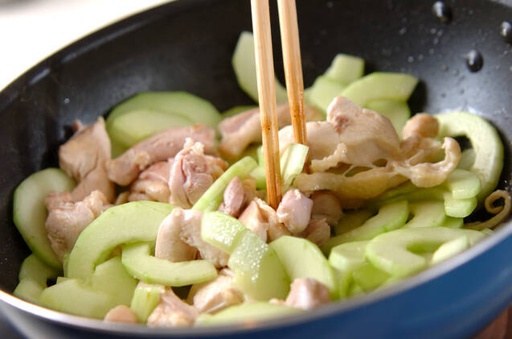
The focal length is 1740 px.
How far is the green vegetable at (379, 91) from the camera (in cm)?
75.7
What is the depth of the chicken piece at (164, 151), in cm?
74.2
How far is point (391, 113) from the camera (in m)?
0.79
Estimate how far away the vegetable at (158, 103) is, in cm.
77.5
